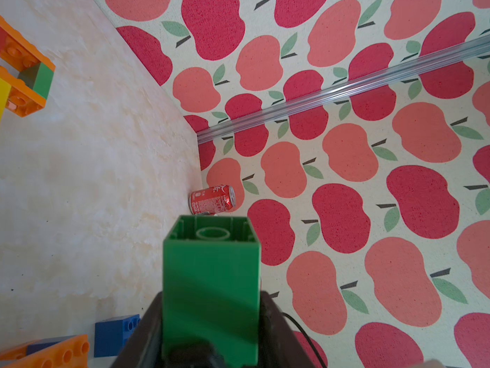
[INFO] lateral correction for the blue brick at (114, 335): left: 10.8 cm
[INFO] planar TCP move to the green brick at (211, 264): left: 0.1 cm; up: 2.7 cm
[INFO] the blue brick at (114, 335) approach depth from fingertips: 9.1 cm
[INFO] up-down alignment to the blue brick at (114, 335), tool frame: down: 18.2 cm
